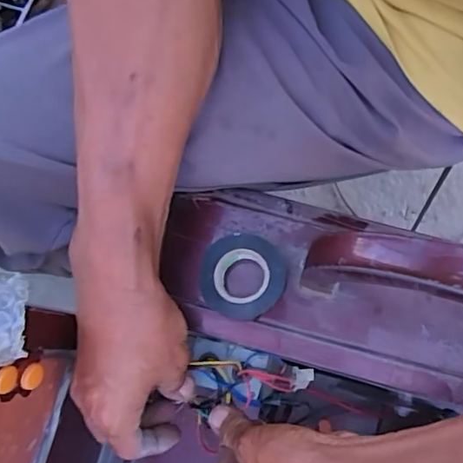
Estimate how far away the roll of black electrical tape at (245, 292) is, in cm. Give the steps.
Opposite edges: (199, 276), (288, 276)
Physical span ≈ 6.4 cm
Span in pixels = 288 - 199 = 89 px
Focal length ≈ 510 px
Depth = focal length × physical span / span in pixels = 510 × 6.4 / 89 = 36.7 cm
